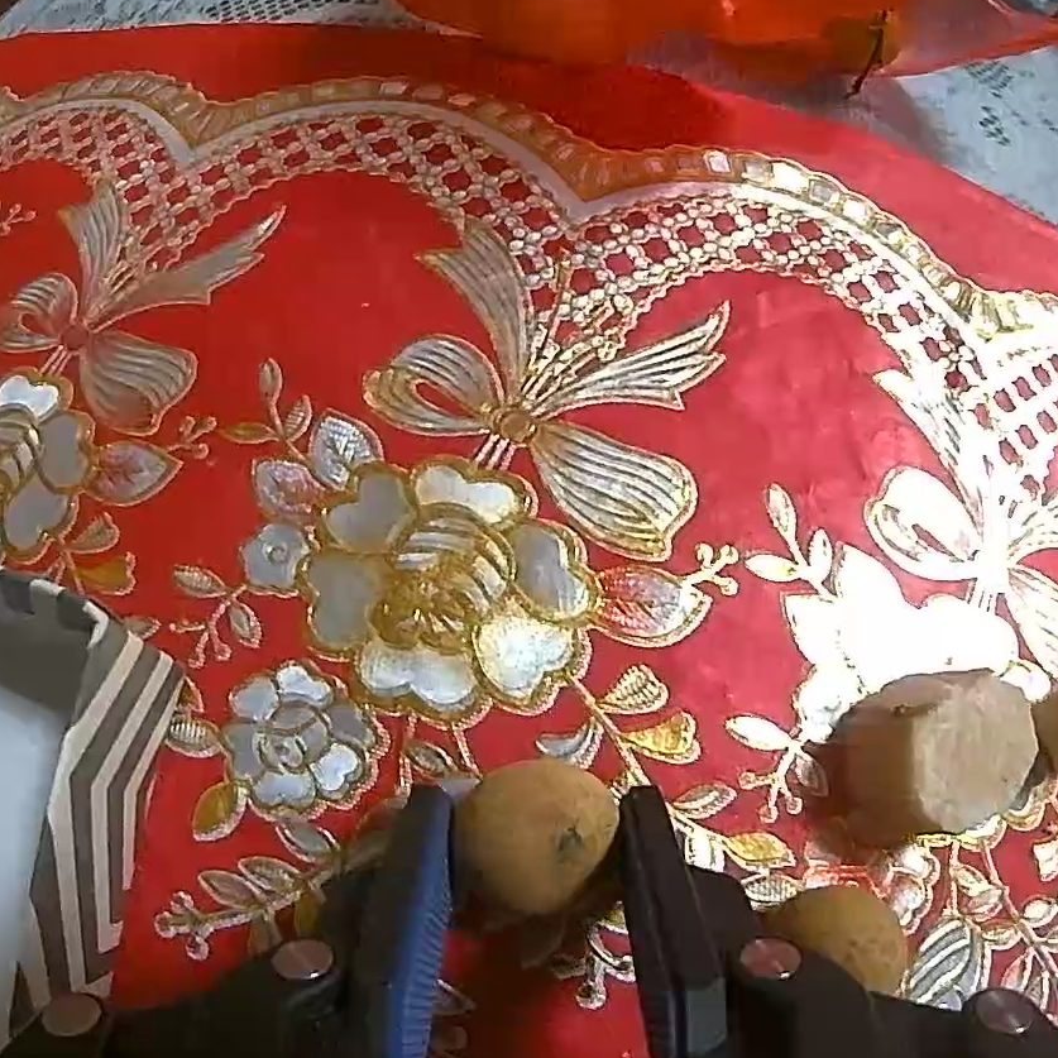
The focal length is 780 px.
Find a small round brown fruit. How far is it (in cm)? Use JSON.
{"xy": [532, 827], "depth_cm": 10.7}
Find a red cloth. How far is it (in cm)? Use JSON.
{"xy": [870, 467], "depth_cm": 15.3}
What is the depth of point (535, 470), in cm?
14.7
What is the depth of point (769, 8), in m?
0.155
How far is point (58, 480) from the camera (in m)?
0.140
